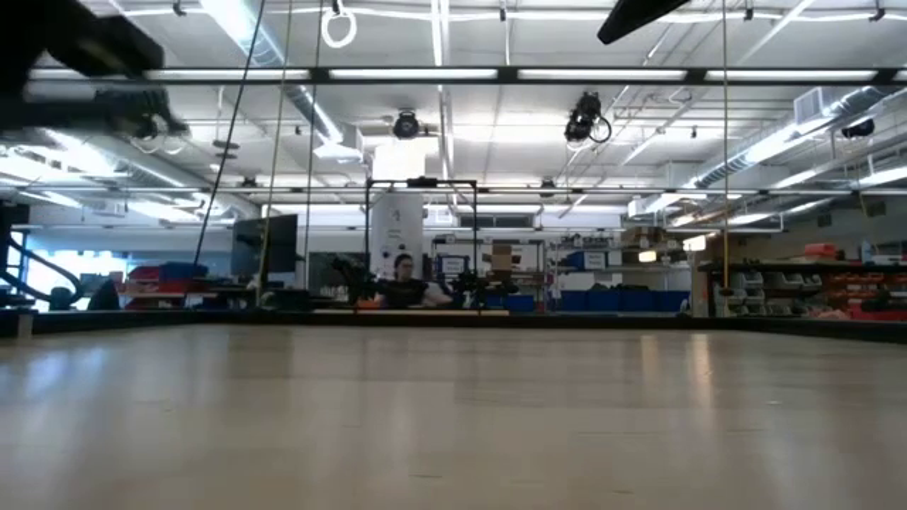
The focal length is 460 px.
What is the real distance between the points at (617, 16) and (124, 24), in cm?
30.2
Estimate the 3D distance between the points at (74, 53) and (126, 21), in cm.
6.0
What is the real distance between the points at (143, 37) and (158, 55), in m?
0.013
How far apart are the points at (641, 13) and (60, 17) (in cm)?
32.5
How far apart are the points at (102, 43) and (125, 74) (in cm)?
2.1
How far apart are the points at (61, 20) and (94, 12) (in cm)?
5.1
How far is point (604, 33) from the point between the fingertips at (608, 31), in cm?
1.9
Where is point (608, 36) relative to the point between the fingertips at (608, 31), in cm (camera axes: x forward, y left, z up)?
1.7, -0.6, 0.5
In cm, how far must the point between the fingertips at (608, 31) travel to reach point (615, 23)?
2.3
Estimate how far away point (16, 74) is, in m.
0.226
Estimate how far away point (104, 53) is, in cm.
29.0
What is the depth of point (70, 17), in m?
0.238
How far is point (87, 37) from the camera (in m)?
0.251
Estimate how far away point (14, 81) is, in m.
0.225
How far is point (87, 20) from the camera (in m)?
0.268
